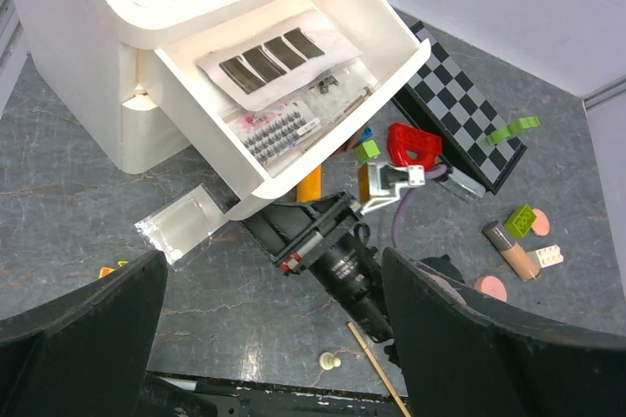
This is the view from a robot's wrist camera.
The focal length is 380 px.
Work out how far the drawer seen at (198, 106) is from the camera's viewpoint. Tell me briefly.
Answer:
The drawer seen at (198, 106) sits about 0.273 m away.
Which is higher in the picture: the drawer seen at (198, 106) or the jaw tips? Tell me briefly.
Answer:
In the picture, the drawer seen at (198, 106) appears higher than the jaw tips.
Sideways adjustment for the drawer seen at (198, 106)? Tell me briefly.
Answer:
0.054 m to the left, approximately.
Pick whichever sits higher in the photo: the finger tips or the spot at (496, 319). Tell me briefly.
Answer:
In the photo, the finger tips appear higher than the spot at (496, 319).
